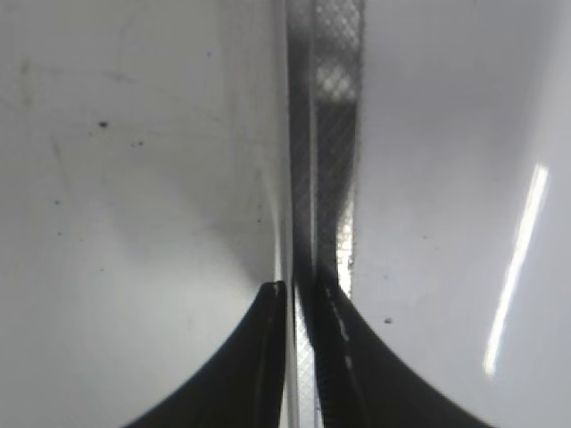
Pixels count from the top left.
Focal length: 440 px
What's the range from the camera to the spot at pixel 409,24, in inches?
3
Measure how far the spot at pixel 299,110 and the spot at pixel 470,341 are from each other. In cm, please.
8
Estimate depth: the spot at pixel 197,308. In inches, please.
4
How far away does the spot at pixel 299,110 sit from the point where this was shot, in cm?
9
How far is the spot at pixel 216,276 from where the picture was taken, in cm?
11
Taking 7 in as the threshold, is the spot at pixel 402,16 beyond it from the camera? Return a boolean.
false
